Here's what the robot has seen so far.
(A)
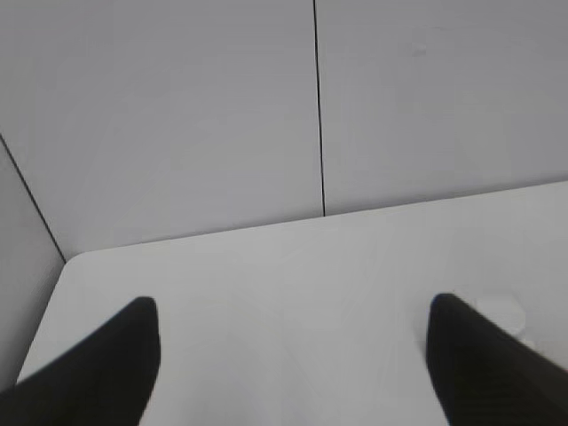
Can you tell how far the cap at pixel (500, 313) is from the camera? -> 0.356 metres.
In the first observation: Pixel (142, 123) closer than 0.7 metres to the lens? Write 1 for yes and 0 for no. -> 1
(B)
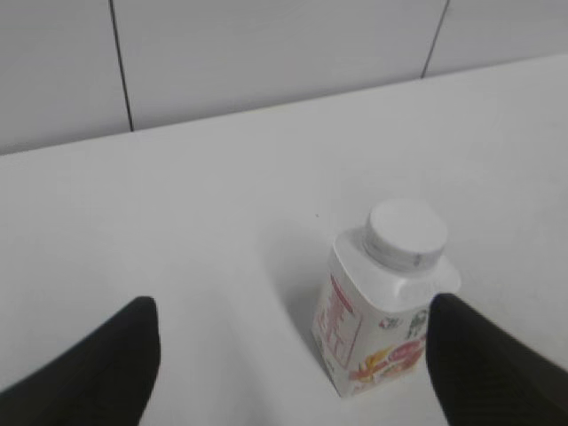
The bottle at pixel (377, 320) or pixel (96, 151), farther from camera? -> Pixel (96, 151).
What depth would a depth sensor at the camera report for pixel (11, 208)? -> 0.357 metres.
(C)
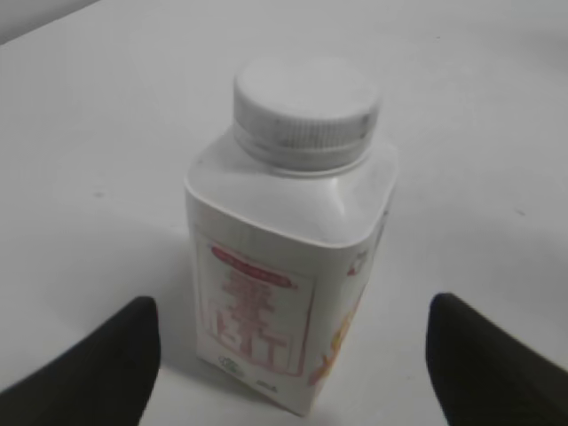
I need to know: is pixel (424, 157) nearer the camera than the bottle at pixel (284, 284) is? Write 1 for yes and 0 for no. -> 0
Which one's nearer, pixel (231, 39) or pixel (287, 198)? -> Pixel (287, 198).
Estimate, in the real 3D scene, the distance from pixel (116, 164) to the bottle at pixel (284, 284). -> 0.170 metres.
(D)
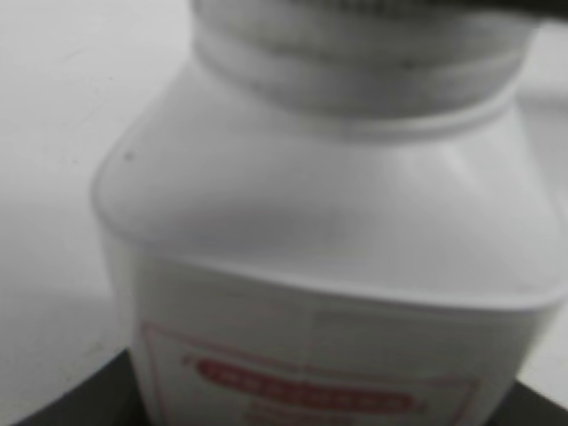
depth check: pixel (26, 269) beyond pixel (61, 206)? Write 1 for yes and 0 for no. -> 0
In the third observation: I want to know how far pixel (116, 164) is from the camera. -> 0.254 metres.
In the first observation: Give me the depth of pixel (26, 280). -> 0.579 metres.
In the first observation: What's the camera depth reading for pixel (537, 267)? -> 0.540 metres.
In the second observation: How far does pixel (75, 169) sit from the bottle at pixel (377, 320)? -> 0.307 metres.
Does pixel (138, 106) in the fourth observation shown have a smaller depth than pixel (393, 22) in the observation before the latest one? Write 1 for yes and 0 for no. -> 1
